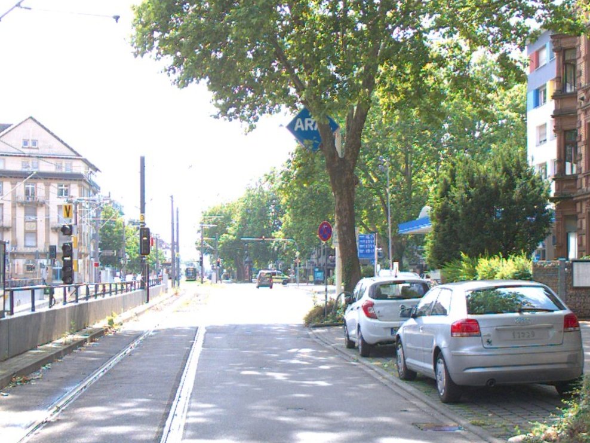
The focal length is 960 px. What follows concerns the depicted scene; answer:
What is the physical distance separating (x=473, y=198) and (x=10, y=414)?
3177 cm

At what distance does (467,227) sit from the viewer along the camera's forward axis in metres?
40.5

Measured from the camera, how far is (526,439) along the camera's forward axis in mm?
8512

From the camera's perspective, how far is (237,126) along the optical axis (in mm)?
37697

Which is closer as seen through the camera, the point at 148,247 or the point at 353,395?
the point at 353,395

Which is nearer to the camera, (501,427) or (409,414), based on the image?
(501,427)

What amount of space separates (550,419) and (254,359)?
9073mm

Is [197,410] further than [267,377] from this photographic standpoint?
No

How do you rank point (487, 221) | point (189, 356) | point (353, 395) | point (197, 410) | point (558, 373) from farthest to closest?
point (487, 221) > point (189, 356) > point (353, 395) > point (558, 373) > point (197, 410)

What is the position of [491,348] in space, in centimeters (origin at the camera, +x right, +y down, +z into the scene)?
(231, 142, 1140)

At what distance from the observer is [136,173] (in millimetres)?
47840

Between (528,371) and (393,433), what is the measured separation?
2696 millimetres

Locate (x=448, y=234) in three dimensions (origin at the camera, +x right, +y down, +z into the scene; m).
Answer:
(6.59, 0.55, 41.81)

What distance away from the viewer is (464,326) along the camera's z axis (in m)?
11.4

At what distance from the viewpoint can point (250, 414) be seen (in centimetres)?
1058

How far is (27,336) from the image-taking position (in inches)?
679

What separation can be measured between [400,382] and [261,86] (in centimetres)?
1893

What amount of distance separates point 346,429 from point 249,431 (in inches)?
39.9

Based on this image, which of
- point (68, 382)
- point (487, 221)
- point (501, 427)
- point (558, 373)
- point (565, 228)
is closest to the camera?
point (501, 427)

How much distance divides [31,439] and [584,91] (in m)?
37.7

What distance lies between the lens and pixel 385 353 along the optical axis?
735 inches

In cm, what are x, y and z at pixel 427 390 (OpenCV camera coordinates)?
(177, 215, 1292)

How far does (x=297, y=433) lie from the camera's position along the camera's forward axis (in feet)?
30.9
